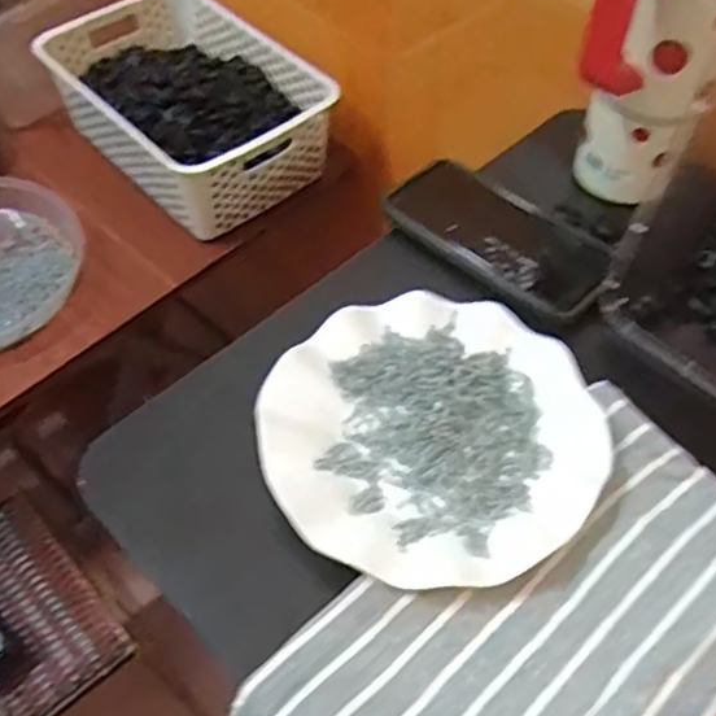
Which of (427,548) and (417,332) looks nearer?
(427,548)

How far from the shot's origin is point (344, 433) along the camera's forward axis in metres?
0.44

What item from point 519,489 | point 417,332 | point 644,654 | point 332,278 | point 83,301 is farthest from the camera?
point 83,301

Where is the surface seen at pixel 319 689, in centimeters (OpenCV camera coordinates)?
(-1.8, 15.7, 36.3)

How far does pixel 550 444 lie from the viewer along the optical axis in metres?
0.43

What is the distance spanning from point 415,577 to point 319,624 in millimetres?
52

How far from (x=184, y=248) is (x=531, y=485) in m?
0.54

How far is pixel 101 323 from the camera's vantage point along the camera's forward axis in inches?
30.33

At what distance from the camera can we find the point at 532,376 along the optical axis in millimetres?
456

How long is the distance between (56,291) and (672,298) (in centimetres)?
57.8

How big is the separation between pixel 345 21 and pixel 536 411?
0.55 meters

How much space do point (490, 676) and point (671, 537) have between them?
12.5 cm

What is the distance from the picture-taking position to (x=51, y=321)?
2.504ft

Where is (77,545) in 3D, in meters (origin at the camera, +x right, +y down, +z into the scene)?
(-0.418, 0.279, 1.140)

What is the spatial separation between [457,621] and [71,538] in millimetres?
903

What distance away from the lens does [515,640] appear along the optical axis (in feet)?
1.24

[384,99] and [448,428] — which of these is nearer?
[448,428]

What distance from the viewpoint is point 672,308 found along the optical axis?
0.50 metres

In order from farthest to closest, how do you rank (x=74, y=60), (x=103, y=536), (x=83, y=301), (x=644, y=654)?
(x=103, y=536) > (x=74, y=60) > (x=83, y=301) > (x=644, y=654)

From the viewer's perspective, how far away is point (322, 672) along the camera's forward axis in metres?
0.37

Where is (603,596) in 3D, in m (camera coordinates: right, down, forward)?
(0.126, 0.122, 0.390)

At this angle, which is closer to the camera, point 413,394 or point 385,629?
point 385,629

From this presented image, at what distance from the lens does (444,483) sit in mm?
421
